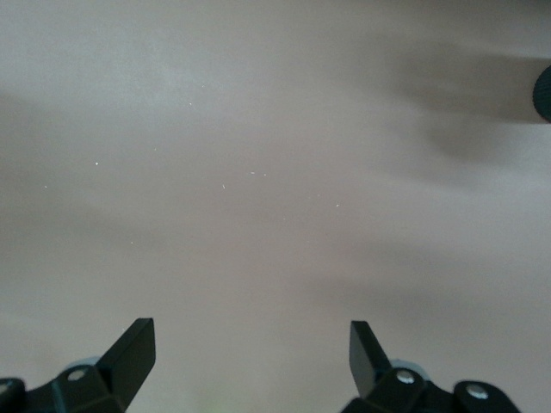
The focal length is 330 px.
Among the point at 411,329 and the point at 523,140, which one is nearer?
the point at 523,140

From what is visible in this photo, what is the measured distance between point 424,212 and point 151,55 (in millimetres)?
511

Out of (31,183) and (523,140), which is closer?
(523,140)

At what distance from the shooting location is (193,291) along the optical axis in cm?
59.7

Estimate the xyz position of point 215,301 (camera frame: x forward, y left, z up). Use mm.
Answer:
(599, 112, -169)

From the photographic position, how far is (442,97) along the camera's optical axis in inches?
20.42

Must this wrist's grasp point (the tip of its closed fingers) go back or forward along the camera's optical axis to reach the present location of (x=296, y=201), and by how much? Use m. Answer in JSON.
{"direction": "forward", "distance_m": 0.395}

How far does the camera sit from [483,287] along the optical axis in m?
0.573

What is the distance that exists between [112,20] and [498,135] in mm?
637

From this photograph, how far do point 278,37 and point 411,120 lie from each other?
0.804ft

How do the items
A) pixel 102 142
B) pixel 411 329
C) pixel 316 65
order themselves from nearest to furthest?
1. pixel 316 65
2. pixel 102 142
3. pixel 411 329

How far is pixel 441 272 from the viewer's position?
571mm

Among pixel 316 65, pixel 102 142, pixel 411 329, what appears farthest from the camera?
pixel 411 329

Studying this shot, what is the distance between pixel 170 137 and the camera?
0.548m

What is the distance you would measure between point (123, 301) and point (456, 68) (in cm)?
68.7

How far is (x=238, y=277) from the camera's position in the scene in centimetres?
58.8

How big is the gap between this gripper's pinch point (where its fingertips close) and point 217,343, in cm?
50.0

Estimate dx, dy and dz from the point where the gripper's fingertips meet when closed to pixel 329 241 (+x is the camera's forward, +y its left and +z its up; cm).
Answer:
(40.5, -9.9, 0.3)

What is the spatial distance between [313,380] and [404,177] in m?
0.406

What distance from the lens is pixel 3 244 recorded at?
0.596m

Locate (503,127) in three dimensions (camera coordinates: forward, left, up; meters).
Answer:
(0.523, -0.358, 0.127)

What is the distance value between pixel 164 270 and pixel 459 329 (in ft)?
1.754

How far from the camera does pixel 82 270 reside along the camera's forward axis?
1.965ft

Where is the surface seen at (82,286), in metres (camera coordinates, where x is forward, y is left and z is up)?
(0.605, 0.358, -0.145)

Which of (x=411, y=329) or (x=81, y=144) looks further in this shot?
(x=411, y=329)

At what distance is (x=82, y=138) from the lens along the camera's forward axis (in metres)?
0.555

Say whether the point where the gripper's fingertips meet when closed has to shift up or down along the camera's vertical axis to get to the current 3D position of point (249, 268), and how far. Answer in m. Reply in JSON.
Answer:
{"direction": "down", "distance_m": 0.046}
